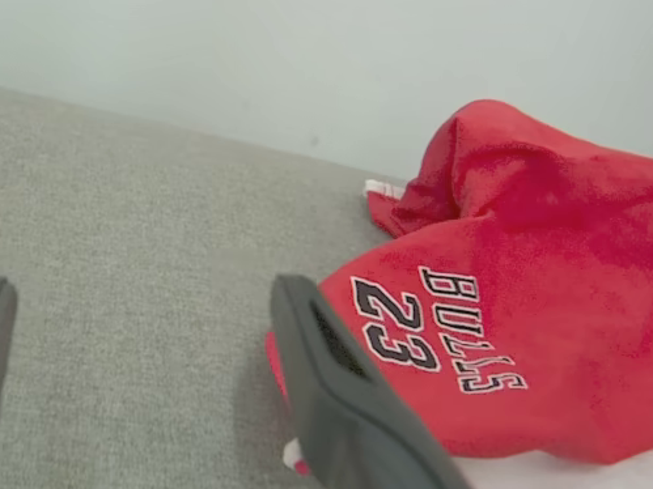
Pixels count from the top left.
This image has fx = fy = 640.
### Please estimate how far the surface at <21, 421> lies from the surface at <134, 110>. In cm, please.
53.8cm

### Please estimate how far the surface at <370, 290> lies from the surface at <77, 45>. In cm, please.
49.2cm

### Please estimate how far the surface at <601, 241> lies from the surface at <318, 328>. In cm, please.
26.1cm

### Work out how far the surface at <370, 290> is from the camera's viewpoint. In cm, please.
About 25.9cm.

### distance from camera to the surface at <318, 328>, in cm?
Around 9.7cm.

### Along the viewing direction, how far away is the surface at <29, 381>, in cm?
About 19.3cm.

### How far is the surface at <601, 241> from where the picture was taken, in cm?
Close to 32.8cm.

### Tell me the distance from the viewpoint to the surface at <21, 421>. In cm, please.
Maybe 18.1cm.

